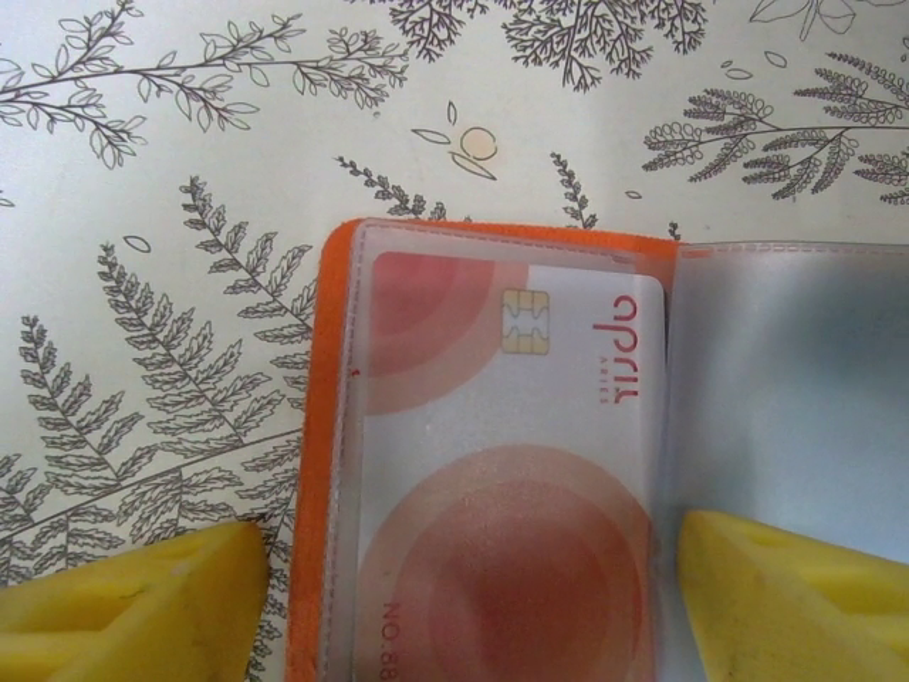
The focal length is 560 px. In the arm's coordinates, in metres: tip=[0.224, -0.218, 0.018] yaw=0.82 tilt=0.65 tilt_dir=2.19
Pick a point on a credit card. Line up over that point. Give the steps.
Credit card: at (497, 426)
Spot straight below the gripper: (470, 544)
Offset right in the picture ≈ 0.004 m
Offset up in the picture ≈ 0.020 m
Picture right, in the arm's axes = (cos(yaw), sin(yaw)) = (cos(0.82), sin(0.82)) = (0.682, 0.731)
Picture up, in the arm's axes = (-sin(yaw), cos(yaw)) = (-0.731, 0.682)
Move = offset right × picture right + offset up × picture up = 0.004 × (0.682, 0.731) + 0.020 × (-0.731, 0.682) = (-0.012, 0.017) m
Target = tip + move = (0.224, -0.218) + (-0.012, 0.017) = (0.212, -0.201) m
Distance to move = √((-0.012)² + 0.017²) = 0.021 m
Lined up before moving (within 0.02 m)? 0.021 ≥ 0.02, so no
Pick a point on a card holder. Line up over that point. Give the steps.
Card holder: at (310, 426)
Spot straight below the gripper: (470, 544)
Offset right in the picture ≈ -0.027 m
Offset up in the picture ≈ 0.020 m
Picture right, in the arm's axes = (cos(yaw), sin(yaw)) = (cos(0.82), sin(0.82)) = (0.682, 0.731)
Picture up, in the arm's axes = (-sin(yaw), cos(yaw)) = (-0.731, 0.682)
Move = offset right × picture right + offset up × picture up = -0.027 × (0.682, 0.731) + 0.020 × (-0.731, 0.682) = (-0.033, -0.006) m
Target = tip + move = (0.224, -0.218) + (-0.033, -0.006) = (0.191, -0.224) m
Distance to move = √((-0.033)² + (-0.006)²) = 0.034 m
Lined up before moving (within 0.02 m)? 0.034 ≥ 0.02, so no
